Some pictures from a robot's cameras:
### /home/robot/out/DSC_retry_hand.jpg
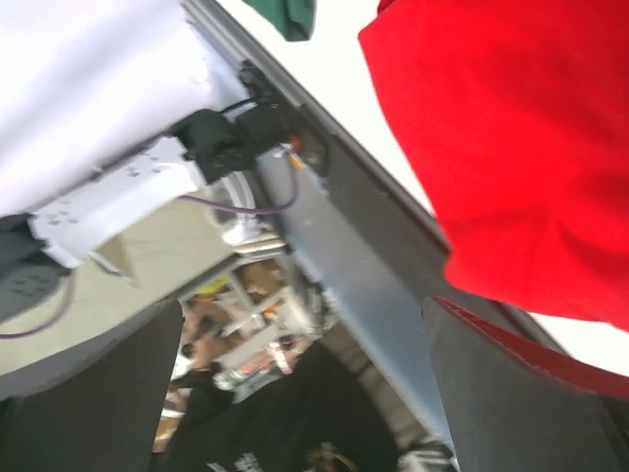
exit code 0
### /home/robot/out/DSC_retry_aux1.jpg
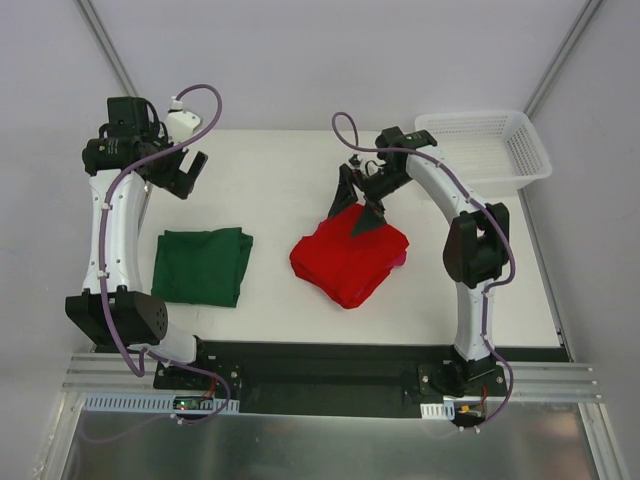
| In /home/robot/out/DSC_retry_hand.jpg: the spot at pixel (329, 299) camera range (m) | 1.071 |
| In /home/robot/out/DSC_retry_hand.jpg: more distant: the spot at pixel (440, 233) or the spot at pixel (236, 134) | spot at pixel (236, 134) |
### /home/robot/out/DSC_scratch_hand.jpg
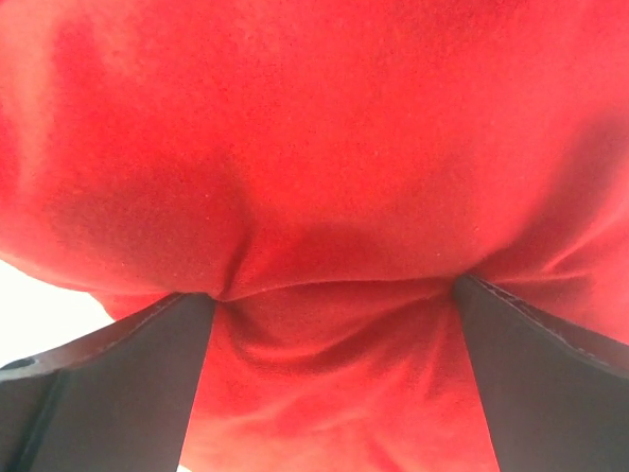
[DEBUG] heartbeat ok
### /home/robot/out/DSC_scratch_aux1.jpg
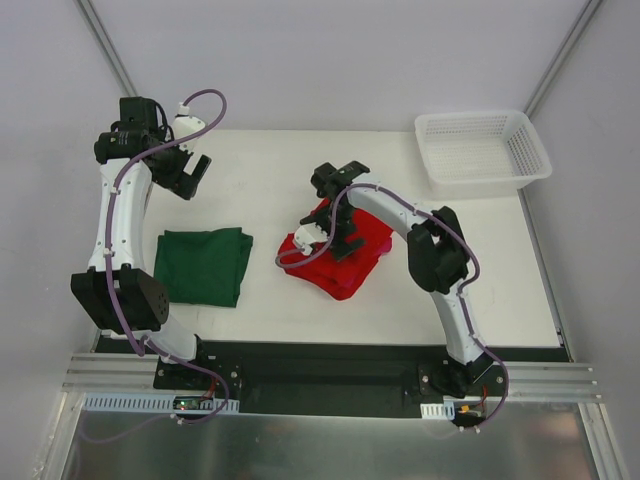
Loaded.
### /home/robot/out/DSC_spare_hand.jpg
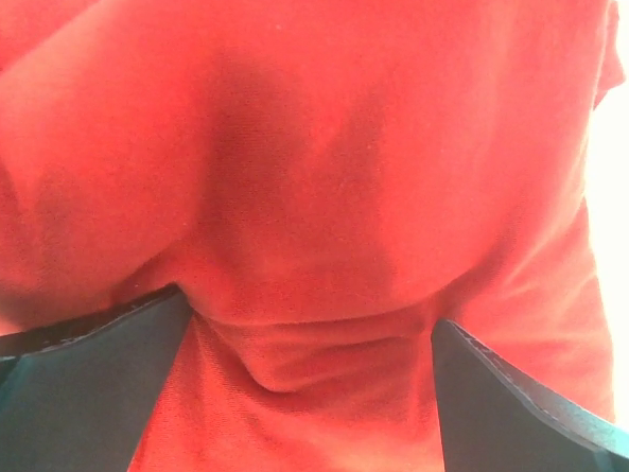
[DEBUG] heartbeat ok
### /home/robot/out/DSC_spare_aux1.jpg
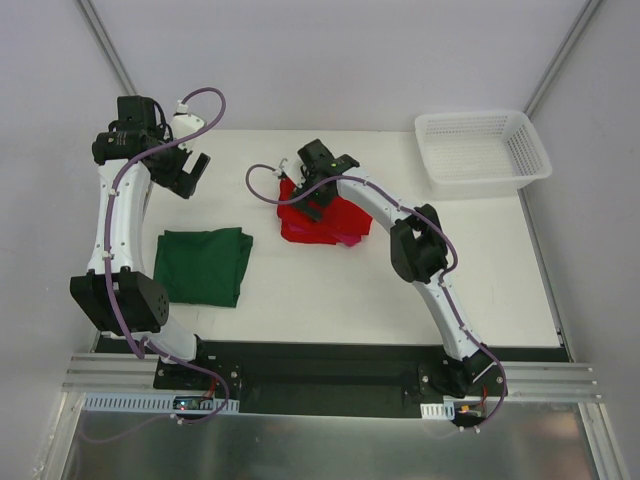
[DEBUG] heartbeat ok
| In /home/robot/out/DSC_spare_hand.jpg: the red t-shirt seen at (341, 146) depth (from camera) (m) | 0.116 |
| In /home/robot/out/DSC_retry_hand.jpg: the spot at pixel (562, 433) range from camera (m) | 0.072 |
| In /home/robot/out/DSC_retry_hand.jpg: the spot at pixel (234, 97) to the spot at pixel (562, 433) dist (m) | 0.750 |
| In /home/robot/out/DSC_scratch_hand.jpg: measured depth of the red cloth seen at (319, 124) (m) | 0.113 |
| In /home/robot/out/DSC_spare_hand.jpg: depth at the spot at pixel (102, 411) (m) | 0.099 |
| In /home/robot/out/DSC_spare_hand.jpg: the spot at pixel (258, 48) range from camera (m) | 0.107 |
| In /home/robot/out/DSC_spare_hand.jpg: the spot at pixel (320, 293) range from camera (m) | 0.132 |
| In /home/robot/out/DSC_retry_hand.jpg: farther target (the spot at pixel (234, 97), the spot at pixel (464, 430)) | spot at pixel (234, 97) |
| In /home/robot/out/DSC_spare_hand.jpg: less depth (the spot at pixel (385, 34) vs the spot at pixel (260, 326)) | spot at pixel (385, 34) |
